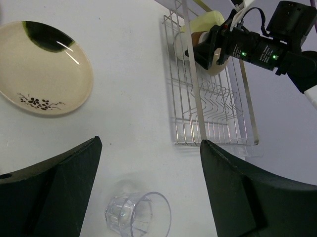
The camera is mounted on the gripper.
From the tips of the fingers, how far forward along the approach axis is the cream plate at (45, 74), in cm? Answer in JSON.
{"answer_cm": 17.3}
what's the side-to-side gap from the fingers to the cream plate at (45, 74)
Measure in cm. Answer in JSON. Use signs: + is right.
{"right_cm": -18.0}
